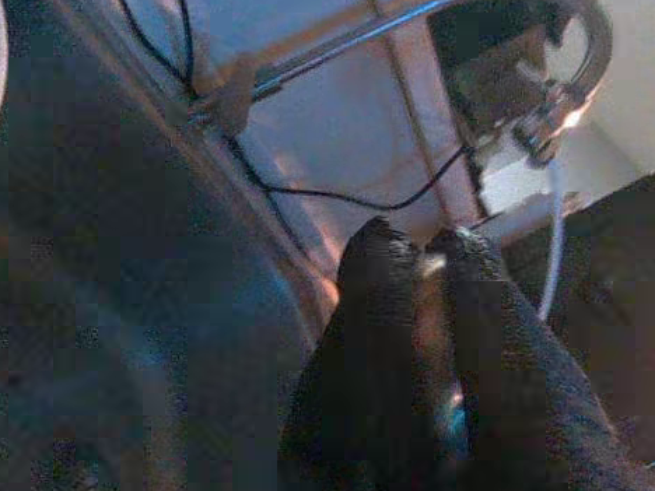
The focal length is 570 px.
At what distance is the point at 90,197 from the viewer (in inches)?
17.88

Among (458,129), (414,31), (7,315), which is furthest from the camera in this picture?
(458,129)

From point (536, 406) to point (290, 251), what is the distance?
0.577 metres

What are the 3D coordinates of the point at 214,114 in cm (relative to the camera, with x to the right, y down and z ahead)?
(-9.1, -10.7, 46.2)

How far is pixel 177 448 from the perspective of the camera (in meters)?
0.537

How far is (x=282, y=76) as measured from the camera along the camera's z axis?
45.2 cm

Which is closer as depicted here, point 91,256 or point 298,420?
point 298,420

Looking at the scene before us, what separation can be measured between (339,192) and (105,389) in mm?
325

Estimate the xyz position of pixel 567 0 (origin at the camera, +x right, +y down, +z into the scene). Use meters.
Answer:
(0.186, -0.190, 0.417)

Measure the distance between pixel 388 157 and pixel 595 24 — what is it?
29.0 cm

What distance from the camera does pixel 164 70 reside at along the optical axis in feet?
1.521

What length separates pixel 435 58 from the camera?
0.539 meters

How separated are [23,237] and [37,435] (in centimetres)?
14.8

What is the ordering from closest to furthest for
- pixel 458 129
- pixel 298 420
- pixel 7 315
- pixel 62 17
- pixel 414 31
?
1. pixel 298 420
2. pixel 62 17
3. pixel 7 315
4. pixel 414 31
5. pixel 458 129

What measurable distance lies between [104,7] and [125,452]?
0.363 meters

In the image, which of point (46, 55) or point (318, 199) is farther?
point (318, 199)

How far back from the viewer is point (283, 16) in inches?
19.11

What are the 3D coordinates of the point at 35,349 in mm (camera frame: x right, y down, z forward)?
(-223, 79, 457)

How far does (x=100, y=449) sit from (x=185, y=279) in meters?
0.156

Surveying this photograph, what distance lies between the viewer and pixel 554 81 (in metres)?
0.371

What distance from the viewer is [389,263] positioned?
0.257 feet

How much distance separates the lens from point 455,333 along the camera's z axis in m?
0.070

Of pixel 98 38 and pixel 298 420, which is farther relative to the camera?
pixel 98 38
